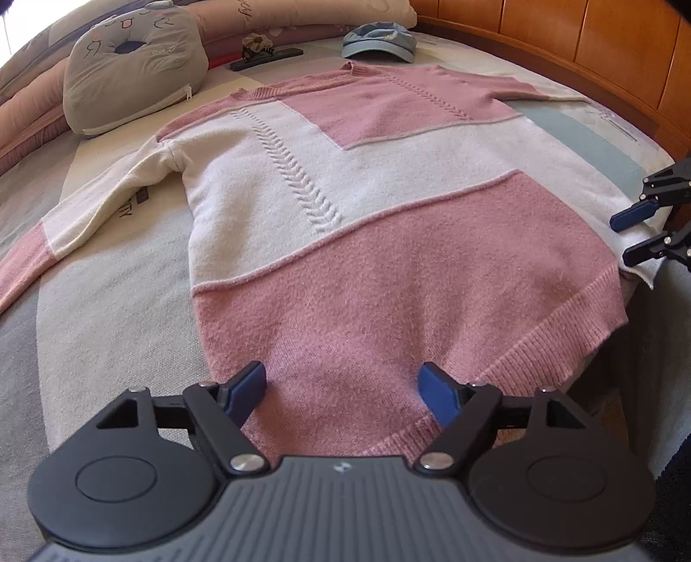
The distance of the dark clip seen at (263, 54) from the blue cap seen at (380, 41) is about 0.260 metres.
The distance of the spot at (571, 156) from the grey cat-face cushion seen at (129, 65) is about 0.731 metres.
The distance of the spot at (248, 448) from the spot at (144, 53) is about 0.687 metres.
